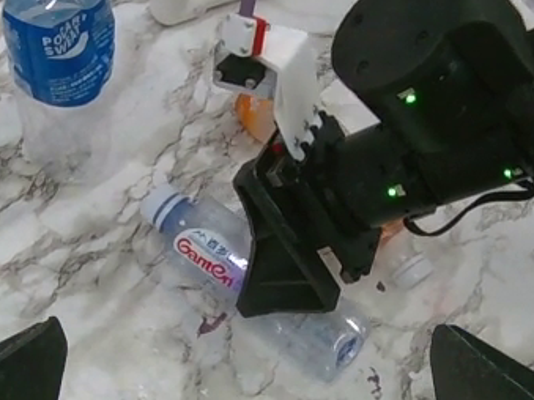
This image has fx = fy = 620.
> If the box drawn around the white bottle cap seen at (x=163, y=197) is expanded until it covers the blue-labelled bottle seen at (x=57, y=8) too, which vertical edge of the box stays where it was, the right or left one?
right
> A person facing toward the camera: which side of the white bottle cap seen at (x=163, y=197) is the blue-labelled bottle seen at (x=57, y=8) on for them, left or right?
right
